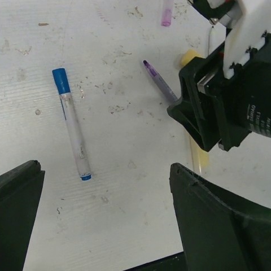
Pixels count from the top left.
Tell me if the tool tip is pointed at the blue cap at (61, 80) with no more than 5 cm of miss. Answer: No.
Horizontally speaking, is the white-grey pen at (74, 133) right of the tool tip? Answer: No.
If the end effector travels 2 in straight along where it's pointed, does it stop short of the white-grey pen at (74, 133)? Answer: Yes.
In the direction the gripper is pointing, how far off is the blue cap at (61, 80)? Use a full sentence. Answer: The remaining forward travel before the fingers are even with the blue cap at (61, 80) is 16.3 cm.
